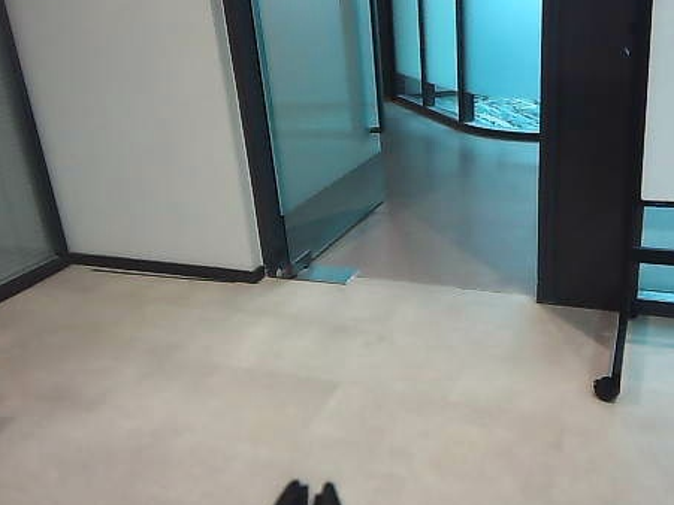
The image puts the spot at pixel (396, 0) at a depth of 4.6m.
In this photo, of the spot at pixel (428, 26) and the spot at pixel (287, 206), the more distant one is the spot at pixel (428, 26).
The spot at pixel (351, 193) sits 3.1m from the camera.
The depth at the spot at pixel (425, 215) is 3.2m.
The spot at pixel (396, 0) lies at a distance from the spot at pixel (351, 193) of about 2.1m.
Measured from the camera, the spot at pixel (81, 308) is 2.6m away.
Relative to the camera, the spot at pixel (568, 265) sits at a depth of 2.2m.
